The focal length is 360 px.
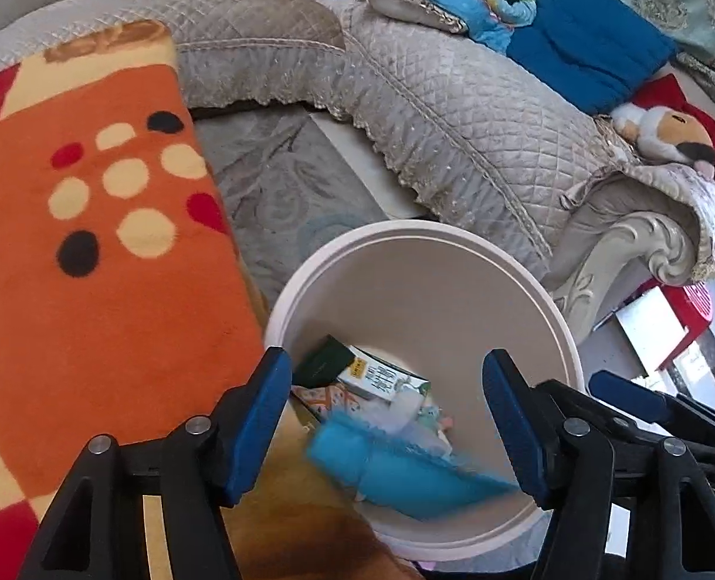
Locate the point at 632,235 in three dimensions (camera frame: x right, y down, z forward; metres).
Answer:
(0.424, -0.080, 0.438)

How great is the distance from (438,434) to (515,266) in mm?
220

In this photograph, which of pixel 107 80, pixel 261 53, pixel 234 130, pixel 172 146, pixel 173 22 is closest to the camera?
pixel 172 146

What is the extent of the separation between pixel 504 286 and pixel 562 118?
52.0 cm

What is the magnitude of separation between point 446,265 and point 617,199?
369mm

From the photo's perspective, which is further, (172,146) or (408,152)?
(408,152)

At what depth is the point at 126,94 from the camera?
8.86 inches

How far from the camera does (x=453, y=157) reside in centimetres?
69.1

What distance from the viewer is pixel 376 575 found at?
11.1cm

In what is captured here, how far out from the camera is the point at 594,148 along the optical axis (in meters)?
0.583

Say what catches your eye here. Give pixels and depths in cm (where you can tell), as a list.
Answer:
- plush toy (667, 132): 55.7 cm
- orange patterned blanket (86, 261): 14.9 cm
- blurred light-blue packet (408, 465)
- white round bin (421, 232): 30.1 cm
- quilted sofa (450, 119): 67.0 cm

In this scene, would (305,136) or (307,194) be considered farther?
(305,136)

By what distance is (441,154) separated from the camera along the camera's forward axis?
718 millimetres

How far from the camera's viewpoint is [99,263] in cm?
15.1

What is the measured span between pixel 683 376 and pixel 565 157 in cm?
113.3

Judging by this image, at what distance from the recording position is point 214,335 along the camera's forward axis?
0.494 feet

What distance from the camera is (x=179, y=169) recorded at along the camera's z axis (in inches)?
7.66

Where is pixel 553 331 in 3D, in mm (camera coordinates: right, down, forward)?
(178, 40, 294)
